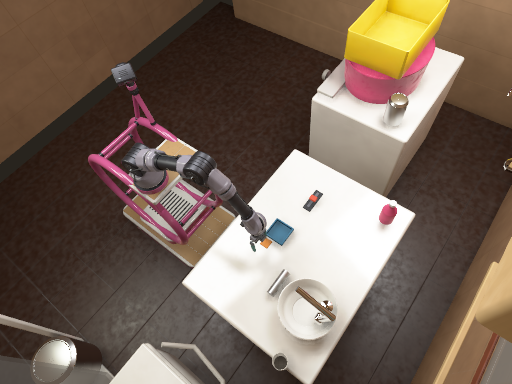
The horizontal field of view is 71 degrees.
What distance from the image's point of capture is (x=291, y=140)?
10.559 feet

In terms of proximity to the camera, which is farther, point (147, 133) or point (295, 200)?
point (147, 133)

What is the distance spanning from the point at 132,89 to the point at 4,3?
1842 mm

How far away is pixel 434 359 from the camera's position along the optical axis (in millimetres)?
2024

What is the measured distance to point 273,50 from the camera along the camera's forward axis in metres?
3.844

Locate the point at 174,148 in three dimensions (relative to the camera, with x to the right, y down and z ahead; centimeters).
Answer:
(-45.5, -24.3, 201.2)

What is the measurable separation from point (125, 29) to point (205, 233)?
2502 mm

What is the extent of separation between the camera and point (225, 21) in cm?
417.4

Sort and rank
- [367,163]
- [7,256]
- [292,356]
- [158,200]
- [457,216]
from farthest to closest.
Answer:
[7,256], [457,216], [367,163], [158,200], [292,356]

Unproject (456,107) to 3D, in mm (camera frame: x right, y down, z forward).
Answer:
(1799, -758, 3232)

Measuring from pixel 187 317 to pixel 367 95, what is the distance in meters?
1.899

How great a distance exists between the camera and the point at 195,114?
3.485 m

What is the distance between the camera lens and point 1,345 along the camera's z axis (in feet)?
8.355

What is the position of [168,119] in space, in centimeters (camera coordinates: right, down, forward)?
(-84.7, -70.1, 348.5)

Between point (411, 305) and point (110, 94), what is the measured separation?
3.378 metres

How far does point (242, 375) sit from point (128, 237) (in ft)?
4.476

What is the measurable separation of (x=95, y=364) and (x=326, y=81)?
2364mm

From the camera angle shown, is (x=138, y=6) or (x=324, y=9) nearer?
(x=324, y=9)

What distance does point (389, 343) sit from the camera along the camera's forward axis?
2322 millimetres

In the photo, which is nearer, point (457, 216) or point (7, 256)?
point (457, 216)

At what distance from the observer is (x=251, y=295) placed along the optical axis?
5.945 ft

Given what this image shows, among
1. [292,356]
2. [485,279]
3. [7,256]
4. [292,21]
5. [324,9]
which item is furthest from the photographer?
[292,21]

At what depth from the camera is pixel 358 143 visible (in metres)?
2.345
